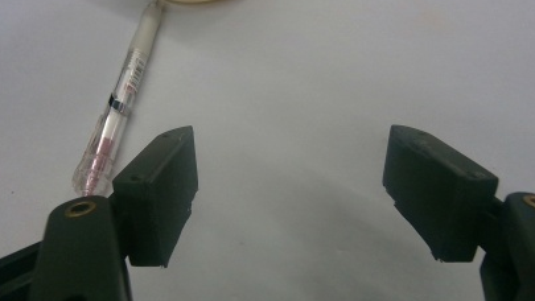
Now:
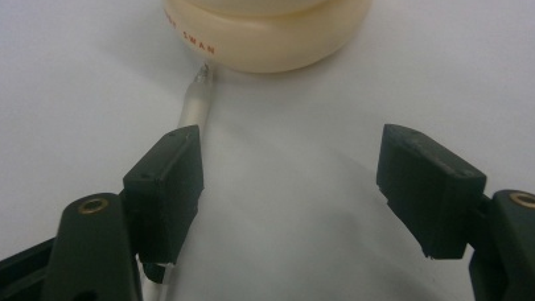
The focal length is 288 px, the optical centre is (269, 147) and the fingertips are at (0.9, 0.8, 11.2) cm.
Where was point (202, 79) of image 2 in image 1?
[154, 5]
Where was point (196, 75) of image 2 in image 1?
[148, 4]
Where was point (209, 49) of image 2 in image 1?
out of view
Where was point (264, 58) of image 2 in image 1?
out of view
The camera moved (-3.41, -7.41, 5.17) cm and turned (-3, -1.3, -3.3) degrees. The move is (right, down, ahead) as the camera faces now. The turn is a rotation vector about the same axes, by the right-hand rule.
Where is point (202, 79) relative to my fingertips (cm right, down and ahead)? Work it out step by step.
In image 1: (154, 5)
Lens distortion: small
With the camera's turn undone = (154, 5) rotated by (3, 1.3, 3.3) degrees = (167, -19)
Disparity in y = -19 - 79 = -98 px
Pixels from centre = -19 - 147 = -166 px
Depth = (focal length * move down - pixels from centre * move ahead) / disparity = (288 * (-7.41) - (-166) * 5.17) / (-98) = (-2134.08 - (-858.22)) / (-98) = -1275.86 / (-98) = 13.0 cm
Right of the camera = (x - centre x) * depth / focal length = (202 - 269) * 13.0 / 288 = -3.0 cm
Down from the camera = (y - centre y) * depth / focal length = (79 - 147) * 13.0 / 288 = -3.1 cm
Offset = (right, down, depth) - fingertips = (-3.0, -3.1, 13.0) - (0.9, 0.8, 11.2) = (-3.9, -3.9, 1.8) cm
If I closed now, would that point be between the fingertips? no
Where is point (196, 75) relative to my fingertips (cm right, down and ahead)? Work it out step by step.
In image 1: (148, 4)
Lens distortion: small
With the camera's turn undone = (148, 4) rotated by (3, 1.3, 3.3) degrees = (161, -21)
Disparity in y = -21 - 75 = -96 px
Pixels from centre = -21 - 147 = -168 px
Depth = (focal length * move down - pixels from centre * move ahead) / disparity = (288 * (-7.41) - (-168) * 5.17) / (-96) = (-2134.08 - (-868.56)) / (-96) = -1265.52 / (-96) = 13.2 cm
Right of the camera = (x - centre x) * depth / focal length = (196 - 269) * 13.2 / 288 = -3.3 cm
Down from the camera = (y - centre y) * depth / focal length = (75 - 147) * 13.2 / 288 = -3.3 cm
Offset = (right, down, depth) - fingertips = (-3.3, -3.3, 13.2) - (0.9, 0.8, 11.2) = (-4.2, -4.1, 2.0) cm
If I closed now, would that point be between the fingertips? no
